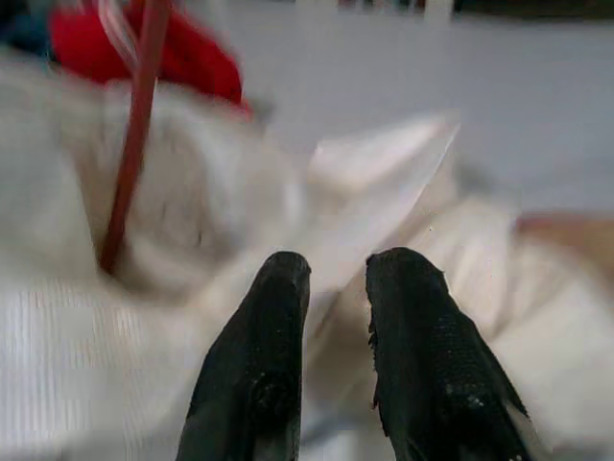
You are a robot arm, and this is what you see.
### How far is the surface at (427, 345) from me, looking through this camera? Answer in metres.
0.064

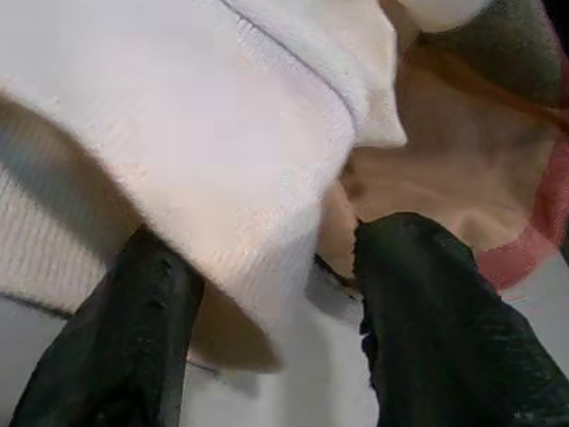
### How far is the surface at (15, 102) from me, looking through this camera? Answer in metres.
0.076

